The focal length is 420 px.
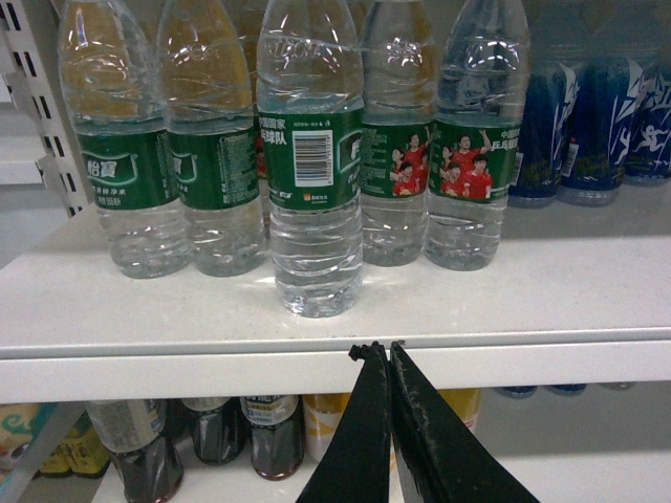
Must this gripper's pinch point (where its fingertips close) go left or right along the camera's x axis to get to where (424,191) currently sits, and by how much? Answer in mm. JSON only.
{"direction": "right", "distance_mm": 54}

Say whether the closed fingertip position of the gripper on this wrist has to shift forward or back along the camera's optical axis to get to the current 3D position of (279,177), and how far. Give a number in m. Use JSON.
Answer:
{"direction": "forward", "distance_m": 0.141}

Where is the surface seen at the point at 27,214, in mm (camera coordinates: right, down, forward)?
(-440, -67, 582)

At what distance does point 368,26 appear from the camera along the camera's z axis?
0.920ft

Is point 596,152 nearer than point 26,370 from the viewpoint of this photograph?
No

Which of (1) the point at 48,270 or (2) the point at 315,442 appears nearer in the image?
(1) the point at 48,270

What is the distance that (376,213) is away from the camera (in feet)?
1.084

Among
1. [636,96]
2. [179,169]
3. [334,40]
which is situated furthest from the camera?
[636,96]

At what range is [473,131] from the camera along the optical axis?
0.954ft

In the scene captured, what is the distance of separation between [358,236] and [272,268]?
103mm

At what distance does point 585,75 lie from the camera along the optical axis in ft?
1.363

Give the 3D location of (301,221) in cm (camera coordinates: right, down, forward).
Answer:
(-2.5, -2.4, 25.2)

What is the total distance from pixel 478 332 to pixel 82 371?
0.850ft

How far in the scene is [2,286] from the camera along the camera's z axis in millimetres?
335

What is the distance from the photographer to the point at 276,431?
0.457m

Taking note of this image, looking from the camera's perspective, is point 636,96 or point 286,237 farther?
point 636,96

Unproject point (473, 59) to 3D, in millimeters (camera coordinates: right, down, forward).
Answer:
(86, -136, 278)

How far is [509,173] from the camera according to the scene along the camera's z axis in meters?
0.313

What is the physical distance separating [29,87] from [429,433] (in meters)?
0.644

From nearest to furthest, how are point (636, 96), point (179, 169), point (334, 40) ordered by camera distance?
1. point (334, 40)
2. point (179, 169)
3. point (636, 96)

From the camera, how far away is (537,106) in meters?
0.417

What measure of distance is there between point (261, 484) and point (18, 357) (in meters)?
0.322

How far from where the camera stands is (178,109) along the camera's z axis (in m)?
0.279

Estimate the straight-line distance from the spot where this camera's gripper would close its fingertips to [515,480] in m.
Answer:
0.045

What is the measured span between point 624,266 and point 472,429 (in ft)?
0.782

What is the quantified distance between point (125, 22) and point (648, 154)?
561mm

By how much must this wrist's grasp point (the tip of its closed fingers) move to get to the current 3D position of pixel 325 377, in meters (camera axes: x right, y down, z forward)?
(-0.021, 0.054, 0.177)
